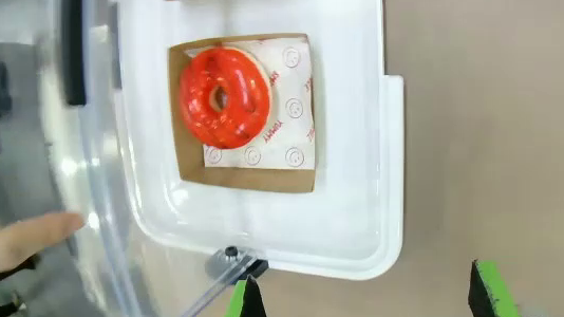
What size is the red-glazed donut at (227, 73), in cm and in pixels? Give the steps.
Actual span ~ 8.7 cm
Opposite edges: (224, 48), (224, 148)
Span in pixels = 148 - 48 = 100 px
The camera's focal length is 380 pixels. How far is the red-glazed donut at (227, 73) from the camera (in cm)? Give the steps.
Depth = focal length * actual span / span in pixels = 380 * 8.7 / 100 = 33.1 cm
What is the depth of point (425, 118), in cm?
30.8
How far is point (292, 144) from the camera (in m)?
0.341
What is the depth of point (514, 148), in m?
0.292
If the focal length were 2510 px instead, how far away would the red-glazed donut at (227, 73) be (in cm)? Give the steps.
Depth = focal length * actual span / span in pixels = 2510 * 8.7 / 100 = 218.4 cm
